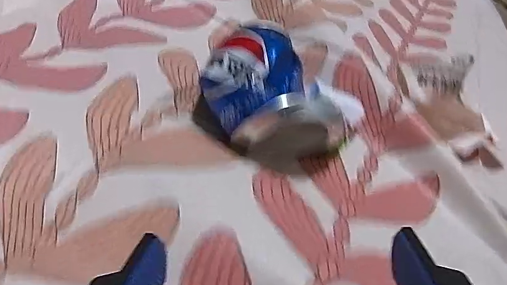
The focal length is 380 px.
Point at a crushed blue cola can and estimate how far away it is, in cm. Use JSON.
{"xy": [253, 91], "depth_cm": 20.4}
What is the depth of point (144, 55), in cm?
26.9
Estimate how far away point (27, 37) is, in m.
0.244
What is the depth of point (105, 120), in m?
0.210
